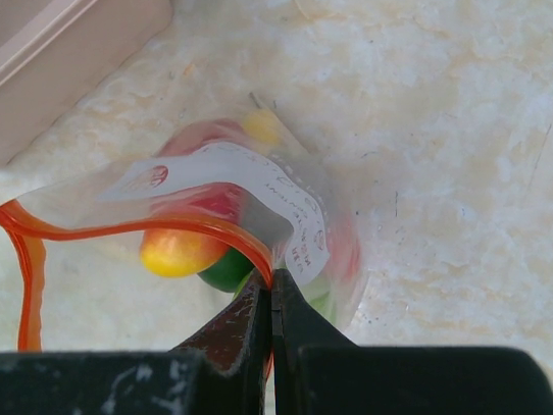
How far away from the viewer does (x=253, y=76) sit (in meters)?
0.388

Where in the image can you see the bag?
[211, 180]

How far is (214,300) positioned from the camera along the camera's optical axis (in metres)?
0.396

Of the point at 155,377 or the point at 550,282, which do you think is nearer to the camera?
the point at 155,377

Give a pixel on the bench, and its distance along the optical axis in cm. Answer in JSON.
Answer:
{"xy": [446, 119], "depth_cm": 38.3}

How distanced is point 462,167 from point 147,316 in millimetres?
344

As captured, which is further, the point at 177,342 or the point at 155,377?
the point at 177,342

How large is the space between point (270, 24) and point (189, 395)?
0.403m

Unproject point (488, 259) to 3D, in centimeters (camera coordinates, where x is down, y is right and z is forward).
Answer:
(5.1, 20.8, 38.6)

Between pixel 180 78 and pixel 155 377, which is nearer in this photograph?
pixel 155 377

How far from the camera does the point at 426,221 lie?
387 mm

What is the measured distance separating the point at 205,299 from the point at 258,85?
21.6cm

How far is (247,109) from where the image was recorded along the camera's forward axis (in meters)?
0.389

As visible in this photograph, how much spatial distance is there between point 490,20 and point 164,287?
0.408m

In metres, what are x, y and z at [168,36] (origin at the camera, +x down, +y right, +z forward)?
(-0.166, -0.105, 0.390)

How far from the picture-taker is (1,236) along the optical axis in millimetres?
404

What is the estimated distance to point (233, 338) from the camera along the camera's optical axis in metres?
0.080

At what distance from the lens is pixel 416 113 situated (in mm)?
384

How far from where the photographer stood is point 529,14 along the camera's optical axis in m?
0.377
